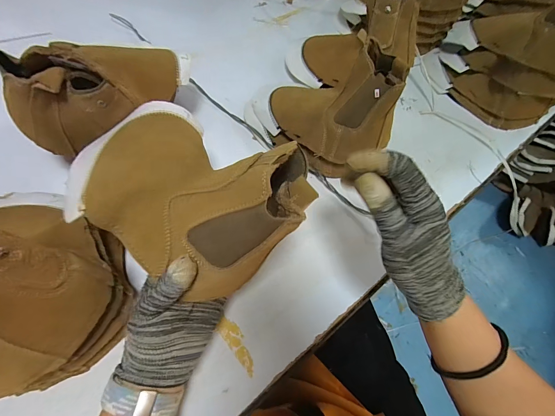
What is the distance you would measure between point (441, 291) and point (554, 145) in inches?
61.84

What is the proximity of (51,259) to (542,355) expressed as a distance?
4.943 feet

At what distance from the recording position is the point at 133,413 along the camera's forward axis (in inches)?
10.49

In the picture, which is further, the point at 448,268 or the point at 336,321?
the point at 336,321

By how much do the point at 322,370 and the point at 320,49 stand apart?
1.907ft

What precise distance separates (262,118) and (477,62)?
17.15 inches

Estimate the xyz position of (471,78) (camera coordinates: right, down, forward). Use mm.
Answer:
(374, -249, 598)

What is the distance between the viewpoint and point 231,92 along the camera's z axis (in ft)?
2.006

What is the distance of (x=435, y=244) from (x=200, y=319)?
0.733 feet

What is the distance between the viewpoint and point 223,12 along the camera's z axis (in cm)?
78.2

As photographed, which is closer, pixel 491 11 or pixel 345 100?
pixel 345 100

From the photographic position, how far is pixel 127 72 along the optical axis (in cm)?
43.9

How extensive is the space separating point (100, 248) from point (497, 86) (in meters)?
0.686

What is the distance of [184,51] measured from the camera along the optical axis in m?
0.676

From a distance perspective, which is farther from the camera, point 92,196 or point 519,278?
point 519,278

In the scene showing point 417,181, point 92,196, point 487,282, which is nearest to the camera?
point 417,181

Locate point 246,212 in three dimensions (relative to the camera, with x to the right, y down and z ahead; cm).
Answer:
(-2.3, 0.3, 24.6)

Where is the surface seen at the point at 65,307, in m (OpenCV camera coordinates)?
(-0.181, 0.085, 0.276)

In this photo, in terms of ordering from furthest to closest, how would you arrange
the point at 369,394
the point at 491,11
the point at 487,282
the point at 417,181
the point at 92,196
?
the point at 487,282 > the point at 491,11 > the point at 369,394 > the point at 92,196 > the point at 417,181

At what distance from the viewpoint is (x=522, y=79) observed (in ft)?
1.690

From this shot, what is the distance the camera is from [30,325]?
253 mm

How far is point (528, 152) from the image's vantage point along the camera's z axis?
137.9 centimetres

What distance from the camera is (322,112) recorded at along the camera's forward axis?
47.4 cm
